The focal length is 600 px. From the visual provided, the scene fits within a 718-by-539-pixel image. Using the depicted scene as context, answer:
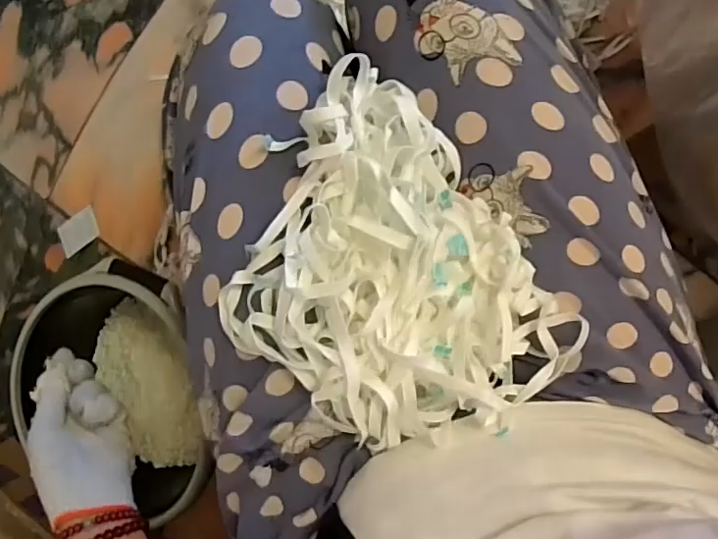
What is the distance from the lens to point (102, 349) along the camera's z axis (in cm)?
68.1

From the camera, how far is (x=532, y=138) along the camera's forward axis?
1.048ft

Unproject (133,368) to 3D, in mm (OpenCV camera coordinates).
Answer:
(-271, 98, 669)

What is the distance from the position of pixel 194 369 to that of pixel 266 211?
128 mm

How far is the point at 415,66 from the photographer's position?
33.7cm

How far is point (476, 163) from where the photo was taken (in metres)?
0.334

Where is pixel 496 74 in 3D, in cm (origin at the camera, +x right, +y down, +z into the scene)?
(6.9, -10.9, 31.8)

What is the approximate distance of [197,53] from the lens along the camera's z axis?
1.147 ft

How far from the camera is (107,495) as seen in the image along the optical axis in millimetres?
377

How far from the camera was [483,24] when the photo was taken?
0.318 meters

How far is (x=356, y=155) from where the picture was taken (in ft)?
1.051

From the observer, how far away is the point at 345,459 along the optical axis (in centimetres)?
35.3

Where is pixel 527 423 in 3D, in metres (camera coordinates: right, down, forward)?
(0.090, 0.083, 0.308)
